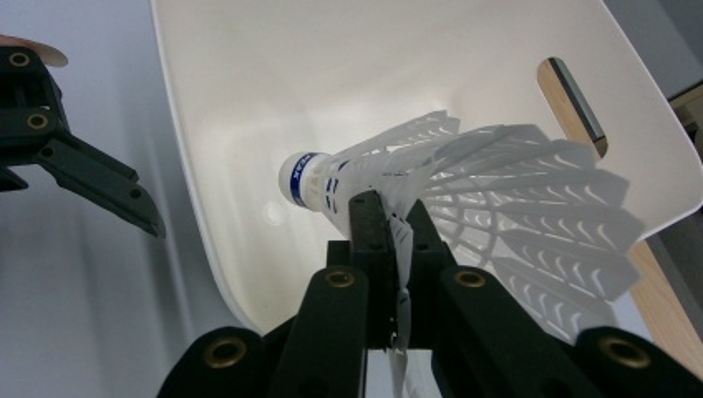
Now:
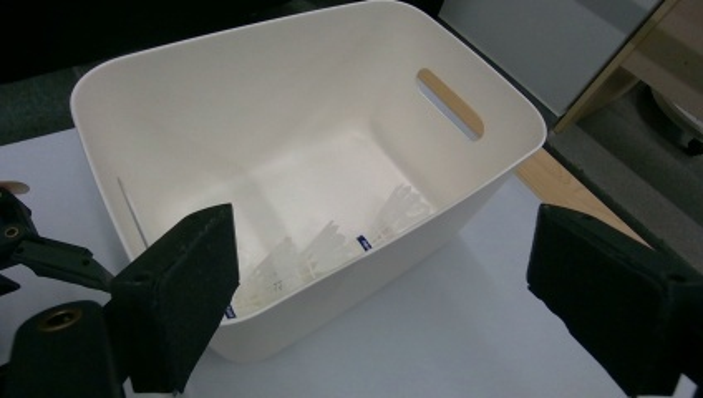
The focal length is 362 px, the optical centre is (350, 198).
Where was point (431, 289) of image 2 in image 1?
hidden
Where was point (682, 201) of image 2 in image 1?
[679, 254]
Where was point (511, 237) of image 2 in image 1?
hidden
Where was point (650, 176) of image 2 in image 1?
hidden
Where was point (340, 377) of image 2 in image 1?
hidden
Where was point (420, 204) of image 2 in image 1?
hidden
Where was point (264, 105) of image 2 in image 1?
[356, 42]
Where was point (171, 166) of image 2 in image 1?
[230, 83]
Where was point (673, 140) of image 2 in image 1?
hidden
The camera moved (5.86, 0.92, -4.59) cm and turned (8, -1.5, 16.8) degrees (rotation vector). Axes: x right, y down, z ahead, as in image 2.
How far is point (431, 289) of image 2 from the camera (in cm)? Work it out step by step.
In image 1: hidden, so can't triangulate
Depth ≈ 32.1 cm
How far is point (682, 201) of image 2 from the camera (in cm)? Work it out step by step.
In image 1: (679, 254)
Lens distortion: small
Without the rotation = (679, 254) rotated by (-8, 1.5, -16.8) degrees = (711, 204)
Disparity in x = 711 − 682 = 29 px
Pixels from centre = 711 − 350 = 361 px
Depth = (focal length × move right − pixels from centre × move ahead) / disparity = (362 × 5.86 − 361 × (-4.59)) / 29 = (2121.32 − (-1656.99)) / 29 = 3778.31 / 29 = 130.3 cm
